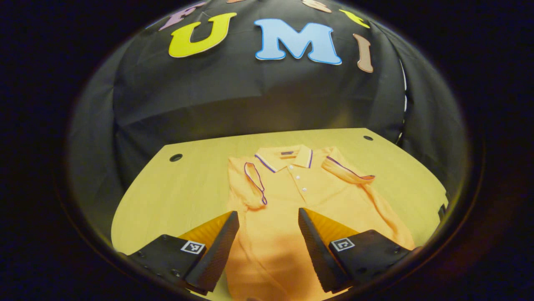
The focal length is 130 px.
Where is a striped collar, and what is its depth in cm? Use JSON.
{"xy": [297, 153], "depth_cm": 42.1}
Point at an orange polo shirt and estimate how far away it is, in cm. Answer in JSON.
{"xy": [293, 177], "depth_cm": 32.4}
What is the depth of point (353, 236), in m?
0.066
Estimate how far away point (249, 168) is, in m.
0.362
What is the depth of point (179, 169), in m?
0.364
